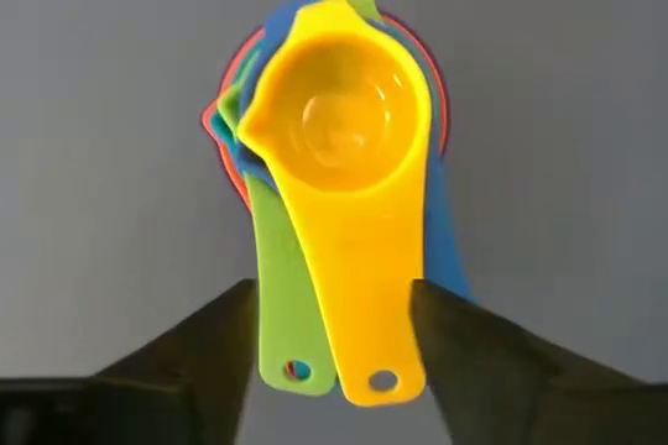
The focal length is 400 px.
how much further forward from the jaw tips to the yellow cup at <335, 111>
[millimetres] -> About 31 millimetres along the axis.
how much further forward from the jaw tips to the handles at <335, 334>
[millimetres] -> About 10 millimetres along the axis.
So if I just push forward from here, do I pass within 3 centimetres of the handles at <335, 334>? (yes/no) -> yes
